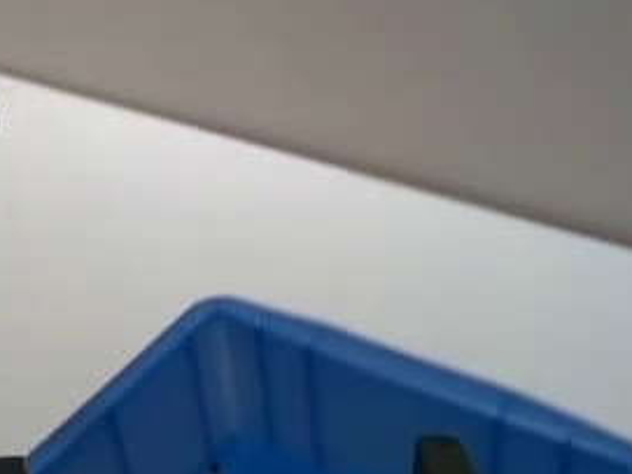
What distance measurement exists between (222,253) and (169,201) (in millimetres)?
69

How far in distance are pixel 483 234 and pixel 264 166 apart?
0.502 feet

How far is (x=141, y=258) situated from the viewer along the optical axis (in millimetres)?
529

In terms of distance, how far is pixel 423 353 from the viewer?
1.470ft

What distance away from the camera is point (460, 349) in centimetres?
44.9

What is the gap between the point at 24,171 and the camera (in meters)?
0.618

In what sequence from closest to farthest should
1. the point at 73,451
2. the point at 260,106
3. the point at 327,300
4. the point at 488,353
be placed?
1. the point at 73,451
2. the point at 488,353
3. the point at 327,300
4. the point at 260,106

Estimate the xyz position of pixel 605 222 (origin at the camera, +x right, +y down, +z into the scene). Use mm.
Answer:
(152, -7, 513)

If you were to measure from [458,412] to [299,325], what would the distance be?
2.73 inches

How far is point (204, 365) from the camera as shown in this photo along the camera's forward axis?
36.8cm

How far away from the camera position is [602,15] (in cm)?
45.7

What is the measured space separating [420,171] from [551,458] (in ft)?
0.925

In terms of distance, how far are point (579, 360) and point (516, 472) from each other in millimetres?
131

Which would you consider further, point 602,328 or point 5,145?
point 5,145

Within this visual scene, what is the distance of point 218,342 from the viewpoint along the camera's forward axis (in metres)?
0.370

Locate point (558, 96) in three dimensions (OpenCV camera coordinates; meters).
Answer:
(0.123, -0.072, 0.493)

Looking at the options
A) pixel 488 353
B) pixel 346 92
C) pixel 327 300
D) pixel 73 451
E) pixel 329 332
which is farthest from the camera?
pixel 346 92

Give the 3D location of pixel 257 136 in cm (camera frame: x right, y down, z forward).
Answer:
(-4.1, -6.9, 63.0)

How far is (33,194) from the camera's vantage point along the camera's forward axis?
0.592 meters

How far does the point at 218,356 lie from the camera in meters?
0.373

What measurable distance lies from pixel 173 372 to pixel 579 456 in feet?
0.487

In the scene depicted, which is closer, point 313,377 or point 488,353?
point 313,377

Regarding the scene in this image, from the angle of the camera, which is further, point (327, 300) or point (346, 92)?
point (346, 92)
